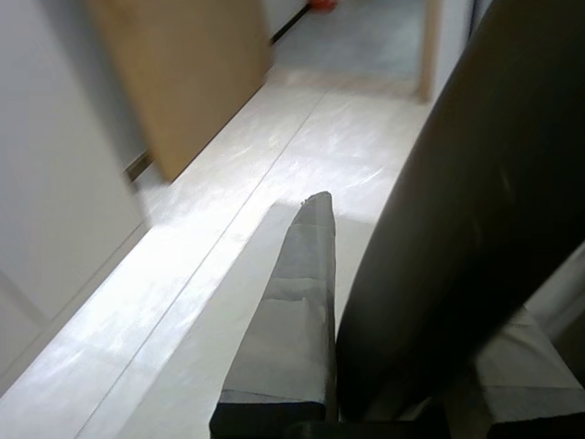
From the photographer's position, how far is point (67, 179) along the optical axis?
157.9 centimetres

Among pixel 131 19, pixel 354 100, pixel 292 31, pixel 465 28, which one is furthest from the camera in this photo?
pixel 292 31

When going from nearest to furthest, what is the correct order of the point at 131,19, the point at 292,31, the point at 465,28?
the point at 465,28, the point at 131,19, the point at 292,31

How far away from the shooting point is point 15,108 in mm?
1382

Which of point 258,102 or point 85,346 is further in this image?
point 258,102

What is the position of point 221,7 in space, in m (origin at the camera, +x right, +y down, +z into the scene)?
(-0.341, -1.035, 2.234)

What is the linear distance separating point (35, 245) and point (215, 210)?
2.245 feet

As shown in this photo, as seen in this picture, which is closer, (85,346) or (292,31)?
(85,346)

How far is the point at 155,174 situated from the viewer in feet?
7.283

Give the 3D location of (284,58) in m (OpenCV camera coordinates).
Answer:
(-0.045, -1.013, 2.836)

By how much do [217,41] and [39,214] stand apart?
1.224 meters

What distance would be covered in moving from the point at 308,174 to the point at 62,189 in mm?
966

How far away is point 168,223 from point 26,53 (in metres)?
0.826

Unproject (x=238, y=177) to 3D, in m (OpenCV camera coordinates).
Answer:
(-0.244, -0.195, 2.096)

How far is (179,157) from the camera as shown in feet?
7.155

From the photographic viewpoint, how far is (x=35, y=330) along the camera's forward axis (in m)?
1.582

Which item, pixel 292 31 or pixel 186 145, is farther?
pixel 292 31

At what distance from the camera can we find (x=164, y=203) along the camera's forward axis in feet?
6.758

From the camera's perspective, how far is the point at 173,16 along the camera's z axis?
1970 mm

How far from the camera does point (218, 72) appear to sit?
2302 mm

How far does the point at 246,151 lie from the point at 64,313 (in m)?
1.056

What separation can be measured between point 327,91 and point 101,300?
155.2cm

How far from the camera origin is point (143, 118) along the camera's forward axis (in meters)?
1.936
